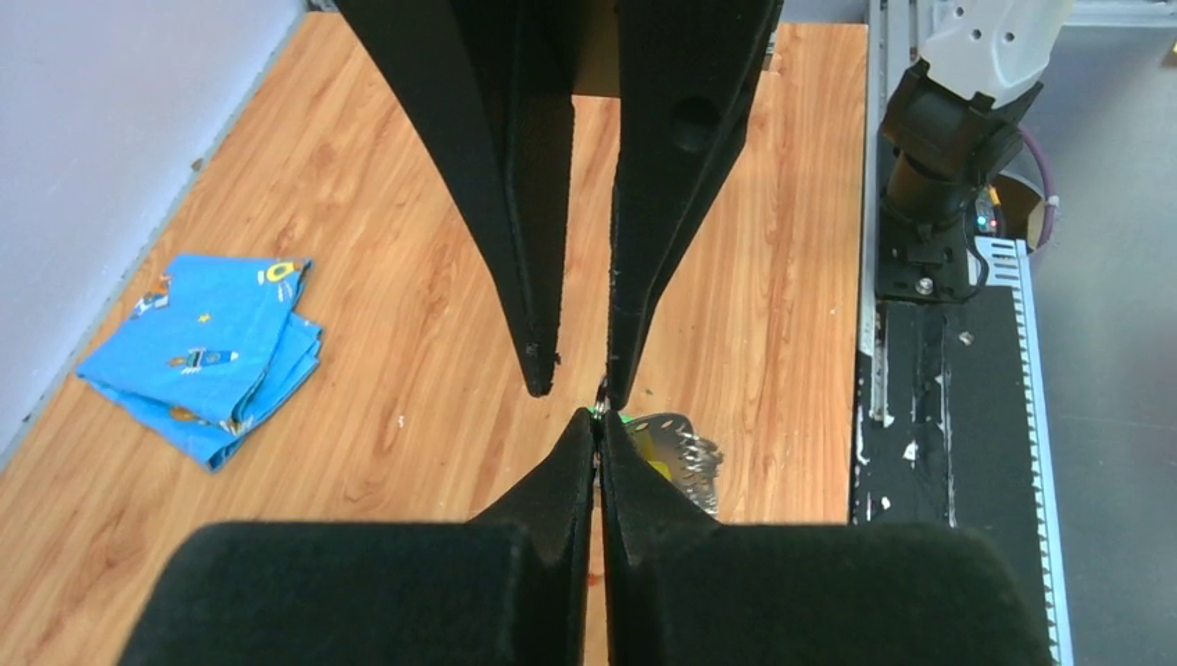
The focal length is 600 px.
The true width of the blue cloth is 187mm.
